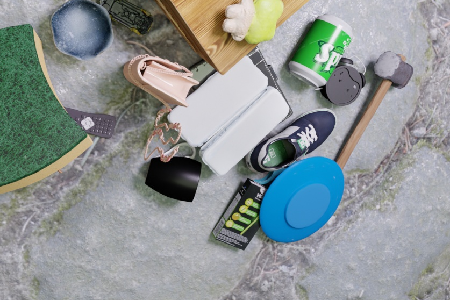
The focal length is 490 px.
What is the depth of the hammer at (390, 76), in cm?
111.5
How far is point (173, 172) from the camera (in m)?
0.954
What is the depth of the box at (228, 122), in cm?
98.4
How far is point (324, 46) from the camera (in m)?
0.989
